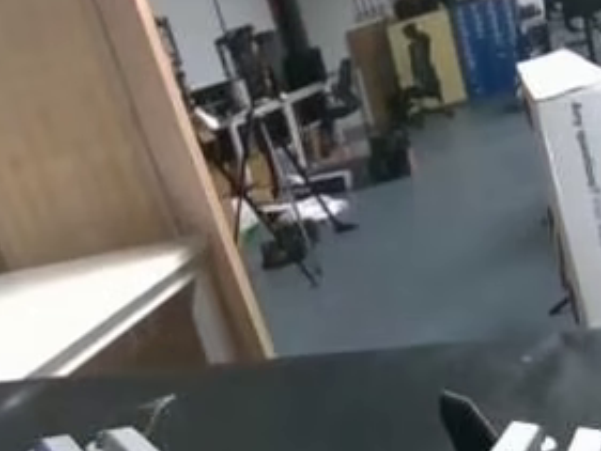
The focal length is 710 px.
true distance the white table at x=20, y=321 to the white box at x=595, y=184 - 95 cm
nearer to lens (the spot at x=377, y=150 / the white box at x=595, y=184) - the white box at x=595, y=184
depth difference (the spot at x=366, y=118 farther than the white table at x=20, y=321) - 613 cm
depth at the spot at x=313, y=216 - 469 cm
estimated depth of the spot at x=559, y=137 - 110 cm
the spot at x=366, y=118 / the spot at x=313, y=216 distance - 286 cm
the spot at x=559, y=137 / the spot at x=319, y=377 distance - 68 cm
